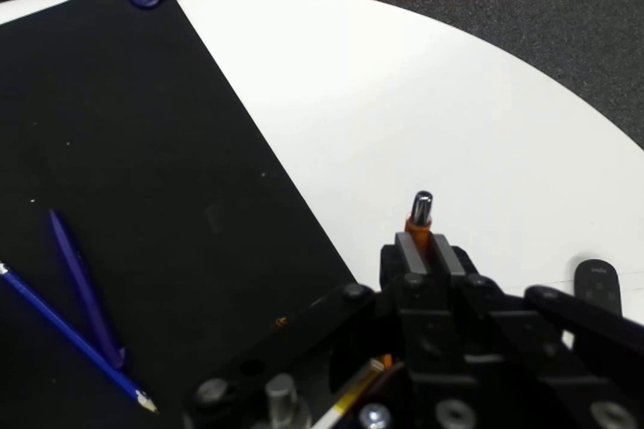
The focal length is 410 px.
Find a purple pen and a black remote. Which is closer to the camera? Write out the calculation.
Purple pen: at (114, 352), depth: about 31.7 cm
Black remote: at (597, 288), depth: about 41.9 cm
Comparison: 31.7 < 41.9
Closer to the camera: purple pen
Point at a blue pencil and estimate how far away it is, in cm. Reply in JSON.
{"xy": [122, 381], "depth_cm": 31.5}
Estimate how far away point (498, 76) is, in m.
0.462
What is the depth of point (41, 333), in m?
0.320
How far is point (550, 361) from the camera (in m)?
0.085
